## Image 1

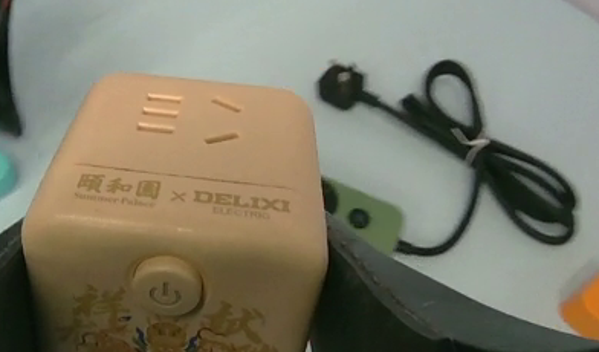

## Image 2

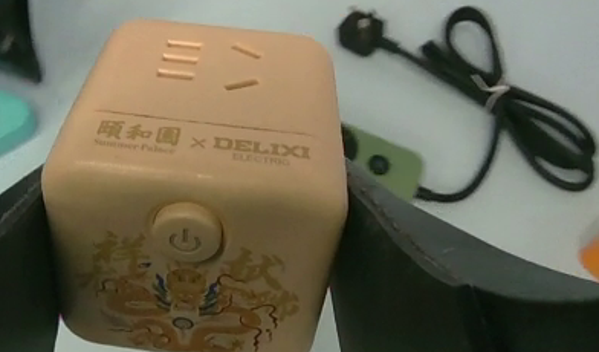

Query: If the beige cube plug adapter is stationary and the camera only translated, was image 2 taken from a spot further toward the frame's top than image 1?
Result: no
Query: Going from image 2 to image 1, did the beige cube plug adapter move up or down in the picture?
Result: down
